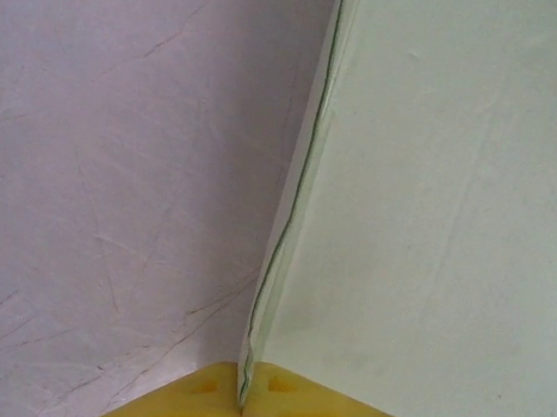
Input: What's the front-to-back distance from the point at (59, 204) to the paper box at (458, 223), relative to the camera?
(1) 0.049 m
(2) 0.023 m
Output: 2
Input: Give me the depth of the table at (41, 163).
(1) 0.091 m
(2) 0.045 m
Output: 1
Input: What distance separates the point at (143, 278) from the camera?
(1) 0.062 m
(2) 0.100 m
Output: 2
Input: How far off is the point at (497, 218) from whoever took this picture?
(1) 0.230 m
(2) 0.119 m
(3) 0.446 m
Output: 2
